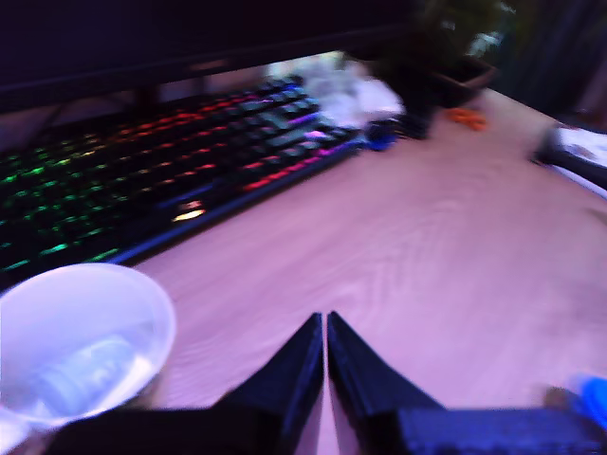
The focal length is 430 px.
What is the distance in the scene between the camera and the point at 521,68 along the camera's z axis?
51.46 inches

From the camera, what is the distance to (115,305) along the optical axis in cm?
23.3

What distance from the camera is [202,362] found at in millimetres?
278

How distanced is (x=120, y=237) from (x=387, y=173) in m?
0.290

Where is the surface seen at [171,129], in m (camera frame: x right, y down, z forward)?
(-0.121, -0.092, 0.385)

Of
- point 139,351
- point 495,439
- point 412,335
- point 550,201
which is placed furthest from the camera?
point 550,201

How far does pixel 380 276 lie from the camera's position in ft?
1.186

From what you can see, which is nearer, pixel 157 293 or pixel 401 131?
pixel 157 293

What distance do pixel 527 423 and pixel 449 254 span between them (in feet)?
1.177

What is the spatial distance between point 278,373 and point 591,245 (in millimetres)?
467

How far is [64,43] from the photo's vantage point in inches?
9.93

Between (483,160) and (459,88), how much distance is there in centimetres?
12.7

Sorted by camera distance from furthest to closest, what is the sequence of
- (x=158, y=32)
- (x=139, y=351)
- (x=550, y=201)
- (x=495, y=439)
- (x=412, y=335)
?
(x=550, y=201) > (x=412, y=335) > (x=158, y=32) > (x=139, y=351) > (x=495, y=439)

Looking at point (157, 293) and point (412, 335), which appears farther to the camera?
point (412, 335)

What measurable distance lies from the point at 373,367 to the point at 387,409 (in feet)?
0.055

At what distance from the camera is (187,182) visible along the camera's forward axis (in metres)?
0.344

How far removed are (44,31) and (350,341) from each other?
0.251 metres

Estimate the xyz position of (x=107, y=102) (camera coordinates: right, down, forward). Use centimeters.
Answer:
(-19.4, -12.6, 42.1)

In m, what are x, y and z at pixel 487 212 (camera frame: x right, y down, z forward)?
(0.193, -0.020, 0.456)

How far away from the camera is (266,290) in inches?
12.97

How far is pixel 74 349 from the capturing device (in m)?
0.232

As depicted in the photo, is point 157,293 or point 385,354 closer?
point 157,293

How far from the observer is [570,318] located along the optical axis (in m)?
0.365
